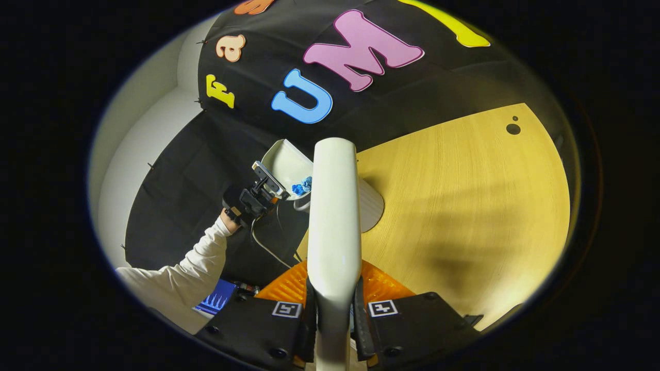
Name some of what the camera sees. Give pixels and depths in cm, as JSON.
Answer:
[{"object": "broom", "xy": [333, 216], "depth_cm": 11.1}]

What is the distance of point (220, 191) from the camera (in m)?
1.55

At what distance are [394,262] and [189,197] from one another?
199.2cm

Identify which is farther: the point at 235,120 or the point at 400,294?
the point at 235,120

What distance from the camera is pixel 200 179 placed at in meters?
1.43

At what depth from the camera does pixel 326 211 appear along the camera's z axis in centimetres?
11.3

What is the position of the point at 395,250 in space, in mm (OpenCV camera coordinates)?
(274, 298, 638)

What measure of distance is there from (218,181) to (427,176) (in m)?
1.93

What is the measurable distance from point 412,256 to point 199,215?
76.29 inches

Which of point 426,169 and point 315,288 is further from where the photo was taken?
point 426,169

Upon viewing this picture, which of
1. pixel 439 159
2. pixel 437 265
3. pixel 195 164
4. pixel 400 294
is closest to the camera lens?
pixel 400 294

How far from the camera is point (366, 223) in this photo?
81.7 centimetres

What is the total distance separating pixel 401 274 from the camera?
536 mm

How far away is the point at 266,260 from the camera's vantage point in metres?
1.52

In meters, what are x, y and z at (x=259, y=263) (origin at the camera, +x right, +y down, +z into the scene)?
(-0.777, 0.893, 1.491)

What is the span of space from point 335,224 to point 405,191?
753 mm

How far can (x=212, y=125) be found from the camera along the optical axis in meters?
1.51

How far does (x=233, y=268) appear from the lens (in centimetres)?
138.0
